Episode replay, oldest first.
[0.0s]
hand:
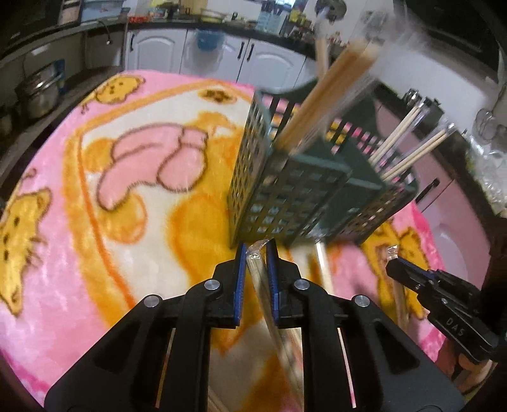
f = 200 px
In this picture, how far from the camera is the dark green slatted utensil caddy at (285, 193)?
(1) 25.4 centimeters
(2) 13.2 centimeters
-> 2
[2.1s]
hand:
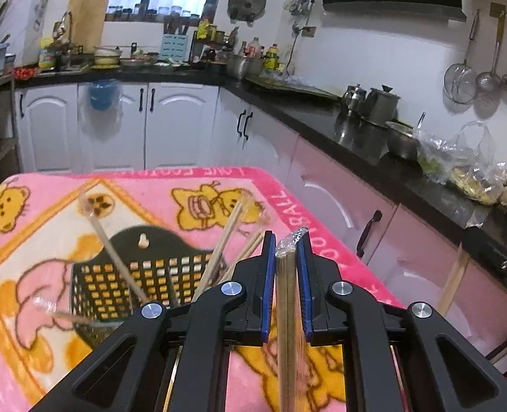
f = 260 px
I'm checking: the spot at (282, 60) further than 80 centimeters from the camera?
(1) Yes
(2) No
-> 1
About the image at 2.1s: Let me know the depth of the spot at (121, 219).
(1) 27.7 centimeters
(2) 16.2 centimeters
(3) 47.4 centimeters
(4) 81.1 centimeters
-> 3
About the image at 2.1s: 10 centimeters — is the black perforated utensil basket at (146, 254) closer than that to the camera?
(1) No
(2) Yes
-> 1
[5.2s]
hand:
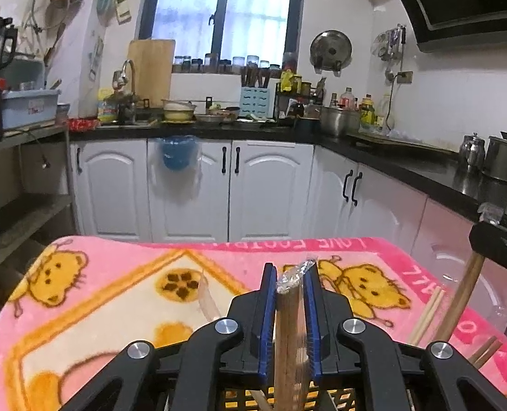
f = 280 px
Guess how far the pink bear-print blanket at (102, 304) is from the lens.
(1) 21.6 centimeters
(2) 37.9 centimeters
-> 2
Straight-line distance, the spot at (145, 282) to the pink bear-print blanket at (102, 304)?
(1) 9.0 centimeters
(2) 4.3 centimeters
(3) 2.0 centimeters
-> 1
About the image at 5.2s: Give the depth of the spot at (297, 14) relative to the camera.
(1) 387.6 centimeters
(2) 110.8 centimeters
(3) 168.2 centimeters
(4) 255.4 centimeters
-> 3
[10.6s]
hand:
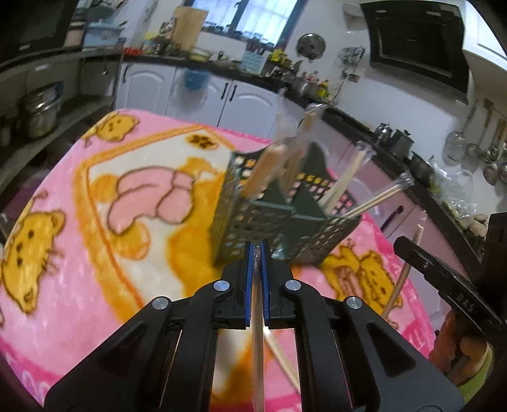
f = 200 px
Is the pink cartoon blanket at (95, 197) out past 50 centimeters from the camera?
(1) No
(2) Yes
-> 1
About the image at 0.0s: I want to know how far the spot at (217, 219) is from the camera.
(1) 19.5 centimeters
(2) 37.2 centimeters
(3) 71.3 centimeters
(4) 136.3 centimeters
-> 1
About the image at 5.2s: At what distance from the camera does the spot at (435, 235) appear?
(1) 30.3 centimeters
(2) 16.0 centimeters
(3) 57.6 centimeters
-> 3
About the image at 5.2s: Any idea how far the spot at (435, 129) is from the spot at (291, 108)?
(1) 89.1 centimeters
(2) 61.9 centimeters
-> 1
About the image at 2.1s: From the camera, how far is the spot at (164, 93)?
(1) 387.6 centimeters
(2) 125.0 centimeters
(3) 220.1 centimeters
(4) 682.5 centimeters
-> 2
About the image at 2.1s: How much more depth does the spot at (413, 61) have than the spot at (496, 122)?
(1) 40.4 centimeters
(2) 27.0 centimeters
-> 2
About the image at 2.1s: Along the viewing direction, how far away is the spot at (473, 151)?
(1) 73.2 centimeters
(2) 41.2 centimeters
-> 2
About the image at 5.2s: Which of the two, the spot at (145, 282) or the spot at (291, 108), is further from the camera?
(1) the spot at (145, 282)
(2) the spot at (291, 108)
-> 2
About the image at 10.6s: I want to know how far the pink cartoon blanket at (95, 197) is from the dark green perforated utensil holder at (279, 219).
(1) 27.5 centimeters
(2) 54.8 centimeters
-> 1
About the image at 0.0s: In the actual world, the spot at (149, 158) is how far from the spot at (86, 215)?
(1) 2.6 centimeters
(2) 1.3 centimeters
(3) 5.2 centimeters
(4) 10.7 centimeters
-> 4
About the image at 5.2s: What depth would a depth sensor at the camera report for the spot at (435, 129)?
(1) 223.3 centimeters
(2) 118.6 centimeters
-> 2
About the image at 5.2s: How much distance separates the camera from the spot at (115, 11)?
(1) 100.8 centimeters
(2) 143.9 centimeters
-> 2
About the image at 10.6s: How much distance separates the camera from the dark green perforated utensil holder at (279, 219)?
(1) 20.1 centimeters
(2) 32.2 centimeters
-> 1
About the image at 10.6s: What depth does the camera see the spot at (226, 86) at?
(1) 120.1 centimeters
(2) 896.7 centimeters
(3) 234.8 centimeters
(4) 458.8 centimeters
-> 1
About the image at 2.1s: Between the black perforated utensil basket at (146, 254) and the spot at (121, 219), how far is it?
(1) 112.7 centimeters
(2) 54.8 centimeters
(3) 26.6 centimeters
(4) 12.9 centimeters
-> 3
